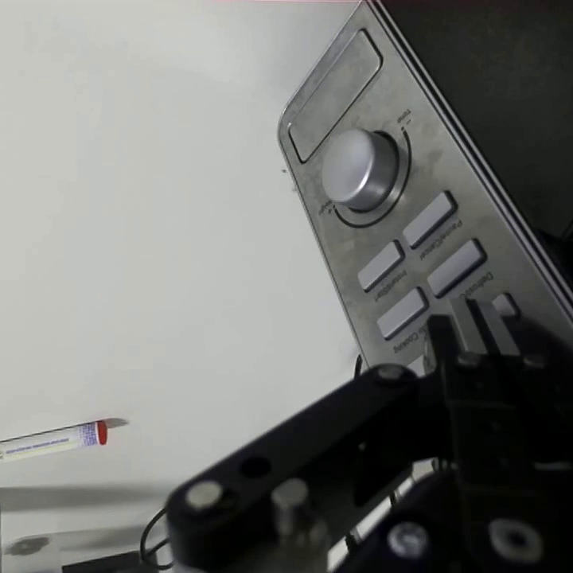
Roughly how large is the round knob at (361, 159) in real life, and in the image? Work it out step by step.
Real span ≈ 3.0 cm
Edges: (348, 208), (370, 131)
Span in the image = √((370 − 348)² + (208 − 131)²) = 80 px
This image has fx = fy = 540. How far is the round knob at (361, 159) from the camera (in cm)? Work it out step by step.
Depth = focal length × real span / span in the image = 540 × 3.0 / 80 = 20.2 cm
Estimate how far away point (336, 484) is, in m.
0.103
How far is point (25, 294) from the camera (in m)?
0.338
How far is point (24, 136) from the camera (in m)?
0.253
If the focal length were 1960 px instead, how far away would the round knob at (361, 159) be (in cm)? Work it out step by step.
Depth = focal length × real span / span in the image = 1960 × 3.0 / 80 = 73.5 cm
